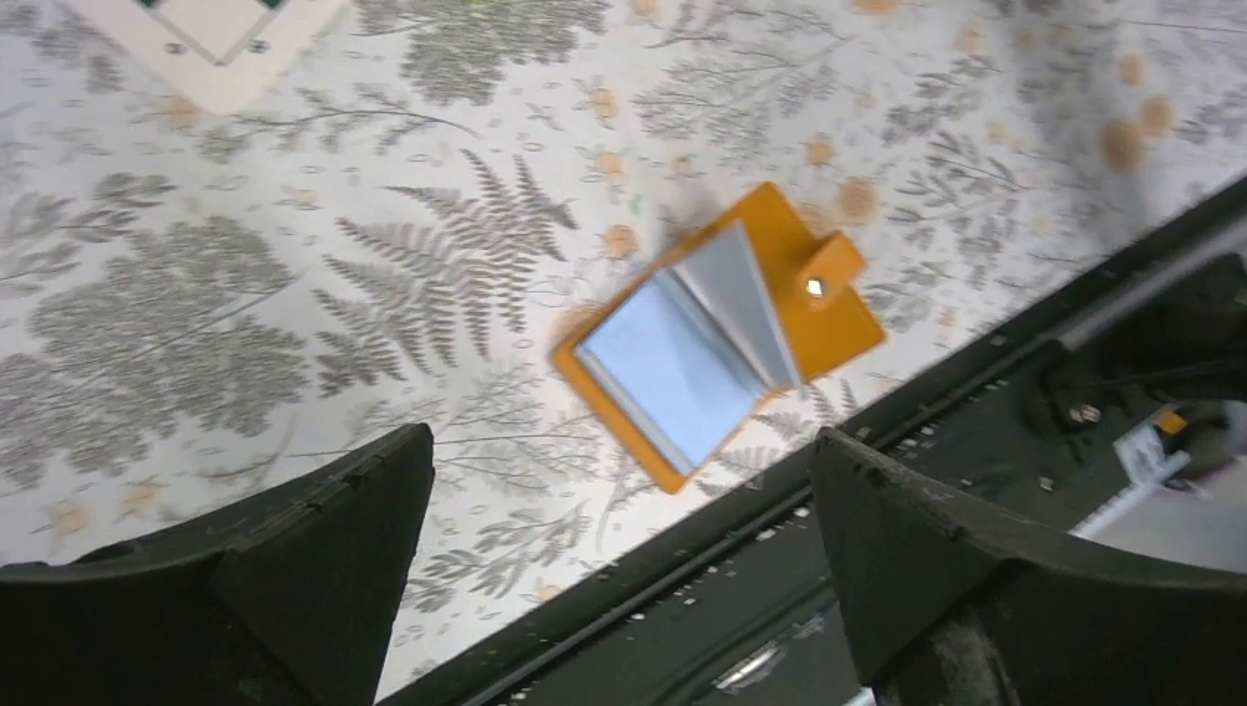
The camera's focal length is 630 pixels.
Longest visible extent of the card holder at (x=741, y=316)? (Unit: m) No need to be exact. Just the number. 0.15
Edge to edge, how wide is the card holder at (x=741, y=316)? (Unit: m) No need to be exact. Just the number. 0.10
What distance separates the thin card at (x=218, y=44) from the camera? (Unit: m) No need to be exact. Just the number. 0.30
